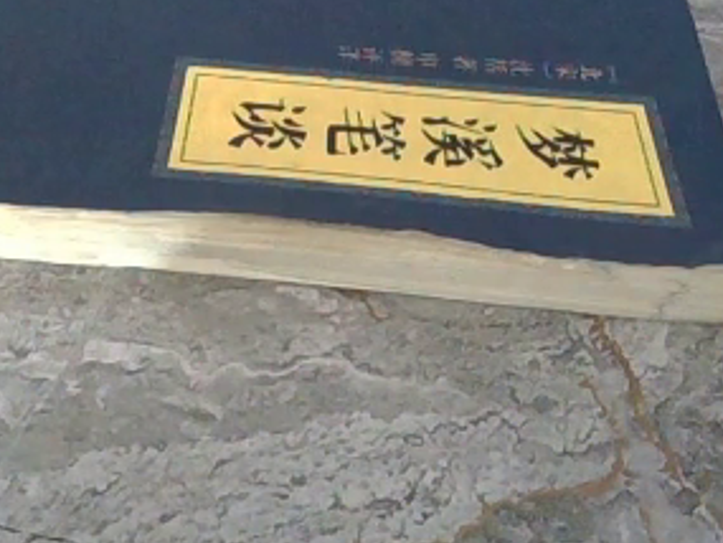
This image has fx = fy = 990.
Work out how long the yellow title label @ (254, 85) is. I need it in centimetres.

Around 9.3 cm.

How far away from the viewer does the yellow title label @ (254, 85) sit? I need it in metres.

Around 0.197 m.

